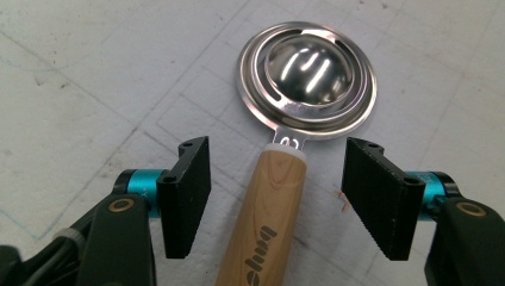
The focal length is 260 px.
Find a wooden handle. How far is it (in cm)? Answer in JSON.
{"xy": [253, 266], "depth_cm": 8.8}
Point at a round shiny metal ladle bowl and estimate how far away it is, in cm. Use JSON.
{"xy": [305, 80], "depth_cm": 13.0}
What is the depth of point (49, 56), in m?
0.138
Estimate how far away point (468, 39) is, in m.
0.147
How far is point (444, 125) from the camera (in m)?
0.129
